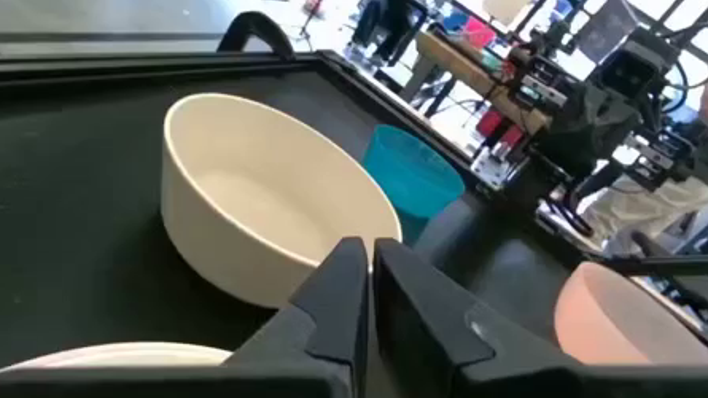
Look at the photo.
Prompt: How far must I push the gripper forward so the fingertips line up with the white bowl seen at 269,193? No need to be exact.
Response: ~0.30 meters

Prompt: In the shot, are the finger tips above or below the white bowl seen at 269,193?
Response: Below

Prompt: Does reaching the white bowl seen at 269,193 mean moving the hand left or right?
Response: Left

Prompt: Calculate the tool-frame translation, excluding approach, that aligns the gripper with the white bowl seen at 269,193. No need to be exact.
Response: 0.05 meters to the left, 0.11 meters down

